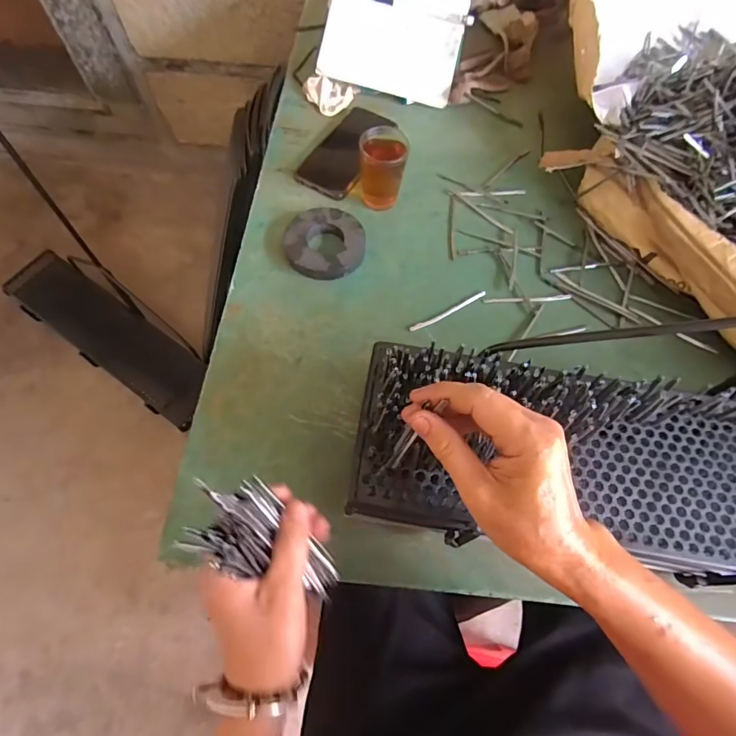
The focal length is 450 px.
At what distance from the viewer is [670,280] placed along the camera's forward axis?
53.6cm

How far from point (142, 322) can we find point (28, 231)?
1.629 ft

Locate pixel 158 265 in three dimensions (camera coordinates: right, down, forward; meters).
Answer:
(-0.577, -0.282, 1.243)

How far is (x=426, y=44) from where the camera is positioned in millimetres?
680

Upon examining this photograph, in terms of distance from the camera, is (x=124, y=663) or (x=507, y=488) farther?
(x=124, y=663)

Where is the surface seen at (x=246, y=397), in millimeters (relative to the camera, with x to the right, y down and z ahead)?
(-125, 30, 465)

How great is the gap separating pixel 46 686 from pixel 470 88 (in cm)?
134.8

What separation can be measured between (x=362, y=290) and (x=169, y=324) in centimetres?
75.9

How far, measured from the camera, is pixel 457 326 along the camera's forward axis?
0.514m

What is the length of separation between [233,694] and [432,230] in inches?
19.96

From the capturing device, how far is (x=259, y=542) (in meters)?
0.286

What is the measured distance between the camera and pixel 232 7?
0.990 meters

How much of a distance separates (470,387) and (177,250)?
4.164 ft

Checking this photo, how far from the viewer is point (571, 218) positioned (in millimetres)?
595

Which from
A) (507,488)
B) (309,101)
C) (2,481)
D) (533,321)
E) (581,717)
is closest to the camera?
(507,488)

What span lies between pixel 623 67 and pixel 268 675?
92.5 cm

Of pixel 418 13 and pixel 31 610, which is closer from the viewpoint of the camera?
pixel 418 13

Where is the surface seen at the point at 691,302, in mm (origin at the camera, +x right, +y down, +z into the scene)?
(379, -77, 528)

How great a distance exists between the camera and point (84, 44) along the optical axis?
1091 mm

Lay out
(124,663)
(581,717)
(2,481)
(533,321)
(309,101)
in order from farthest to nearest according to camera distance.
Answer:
(2,481)
(124,663)
(309,101)
(533,321)
(581,717)

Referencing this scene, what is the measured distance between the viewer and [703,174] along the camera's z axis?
0.499 meters

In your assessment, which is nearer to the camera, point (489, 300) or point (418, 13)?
point (489, 300)

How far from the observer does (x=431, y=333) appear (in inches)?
20.10
